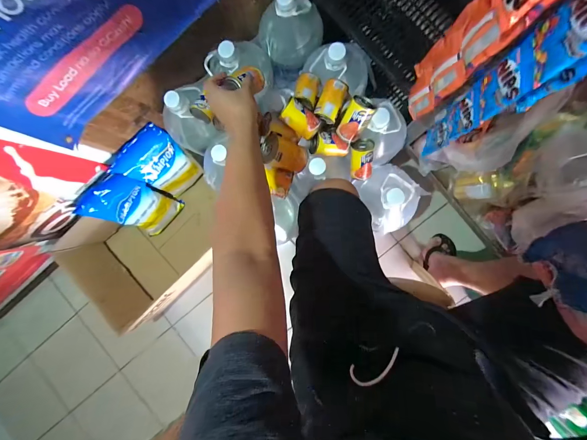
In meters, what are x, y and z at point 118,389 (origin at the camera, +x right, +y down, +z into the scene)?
(-0.732, 0.709, 1.116)

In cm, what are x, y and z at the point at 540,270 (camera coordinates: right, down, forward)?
(38.9, 7.9, 42.1)

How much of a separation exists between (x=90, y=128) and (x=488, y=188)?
37.78 inches

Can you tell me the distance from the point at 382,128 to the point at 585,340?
485 millimetres

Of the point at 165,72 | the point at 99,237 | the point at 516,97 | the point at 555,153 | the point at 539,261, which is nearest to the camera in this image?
the point at 516,97

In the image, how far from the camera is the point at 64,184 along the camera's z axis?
2.483 ft

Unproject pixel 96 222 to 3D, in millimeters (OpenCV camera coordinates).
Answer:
(-740, 9, 1002)

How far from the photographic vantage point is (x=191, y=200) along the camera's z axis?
1.081 meters

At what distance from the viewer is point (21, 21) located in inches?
15.89

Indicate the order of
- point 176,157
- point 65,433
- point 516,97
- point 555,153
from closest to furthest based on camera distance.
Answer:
point 516,97 < point 555,153 < point 176,157 < point 65,433

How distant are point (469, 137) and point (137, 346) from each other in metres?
1.311

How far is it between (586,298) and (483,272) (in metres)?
0.323

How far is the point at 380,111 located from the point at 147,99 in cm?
59.0

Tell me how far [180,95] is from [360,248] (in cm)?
54.4

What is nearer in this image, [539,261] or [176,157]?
[539,261]

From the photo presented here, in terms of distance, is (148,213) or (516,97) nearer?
(516,97)

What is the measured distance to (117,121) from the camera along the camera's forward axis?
697 millimetres

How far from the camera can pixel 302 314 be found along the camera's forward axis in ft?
1.552

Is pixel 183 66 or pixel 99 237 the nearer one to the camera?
pixel 183 66

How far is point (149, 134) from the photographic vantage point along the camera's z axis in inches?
31.44

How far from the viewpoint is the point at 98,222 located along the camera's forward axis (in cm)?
101.0

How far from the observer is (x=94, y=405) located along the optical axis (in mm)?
1114

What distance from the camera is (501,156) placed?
57.2 cm
